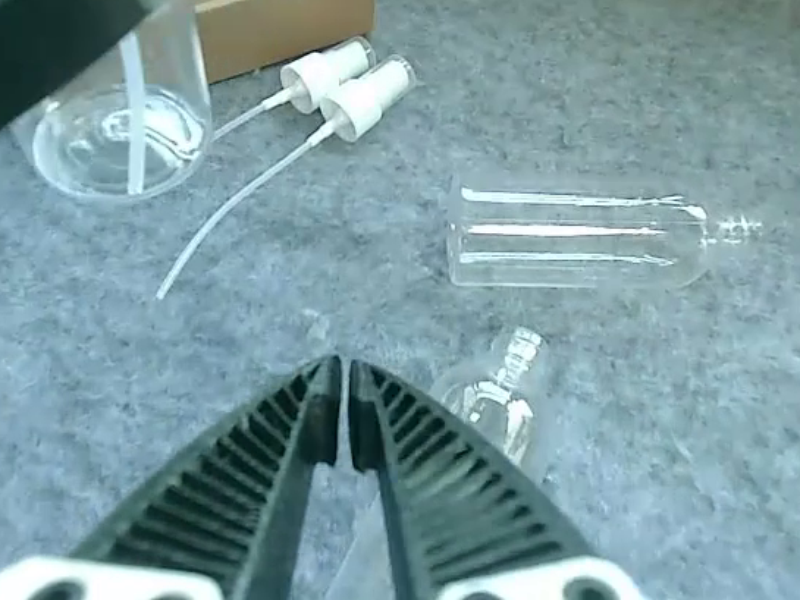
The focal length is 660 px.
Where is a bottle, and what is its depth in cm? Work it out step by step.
Position in the image: (518, 232)
Opposite edges: (448, 229), (756, 235)
Apparent size = √((756 - 448)² + (235 - 229)²) = 308 px
Actual size ≈ 12.3 cm
Depth = focal length · actual size / apparent size = 660 · 12.3 / 308 = 26.4 cm
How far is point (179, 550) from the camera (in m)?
0.078
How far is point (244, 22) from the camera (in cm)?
28.7
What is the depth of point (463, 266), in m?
0.258
